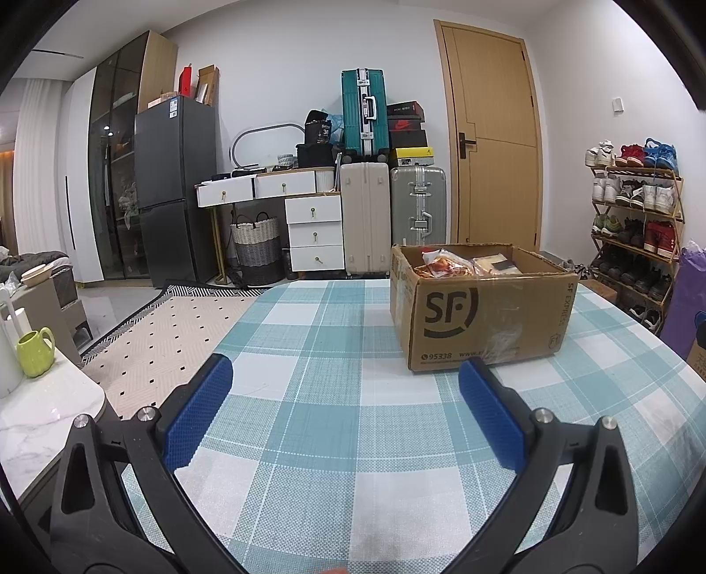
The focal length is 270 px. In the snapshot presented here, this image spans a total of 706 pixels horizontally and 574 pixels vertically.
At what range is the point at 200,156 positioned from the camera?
1800mm

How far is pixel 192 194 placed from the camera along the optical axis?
5.758 feet

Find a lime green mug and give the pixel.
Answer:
(35, 349)

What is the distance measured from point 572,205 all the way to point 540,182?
0.44m

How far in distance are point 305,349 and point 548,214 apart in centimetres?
278.8

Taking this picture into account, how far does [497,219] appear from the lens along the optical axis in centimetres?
214.8

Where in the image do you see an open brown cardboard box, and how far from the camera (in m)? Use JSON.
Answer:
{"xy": [481, 309], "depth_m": 0.247}

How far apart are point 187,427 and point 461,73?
8.887 ft

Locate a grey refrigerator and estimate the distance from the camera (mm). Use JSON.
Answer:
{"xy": [177, 190], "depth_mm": 1656}

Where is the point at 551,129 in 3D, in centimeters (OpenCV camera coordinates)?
(196.2, -141.6, 172.2)

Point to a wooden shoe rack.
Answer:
(638,248)

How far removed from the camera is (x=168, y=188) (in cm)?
164.9

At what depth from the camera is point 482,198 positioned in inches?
82.66

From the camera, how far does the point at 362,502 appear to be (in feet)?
0.47

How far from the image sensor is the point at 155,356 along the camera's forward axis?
106.5 cm

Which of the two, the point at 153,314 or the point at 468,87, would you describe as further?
the point at 468,87

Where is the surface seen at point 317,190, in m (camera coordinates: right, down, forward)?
(-0.175, -0.565, 1.676)

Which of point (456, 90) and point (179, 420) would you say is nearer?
point (179, 420)

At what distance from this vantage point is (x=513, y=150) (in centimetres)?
192.3

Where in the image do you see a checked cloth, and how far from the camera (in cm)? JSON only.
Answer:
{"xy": [336, 398], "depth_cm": 25.7}

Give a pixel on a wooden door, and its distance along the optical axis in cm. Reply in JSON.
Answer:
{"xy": [494, 137], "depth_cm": 190.3}

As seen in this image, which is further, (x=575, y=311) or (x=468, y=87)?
(x=468, y=87)

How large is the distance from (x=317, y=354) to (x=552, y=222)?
2.73 m
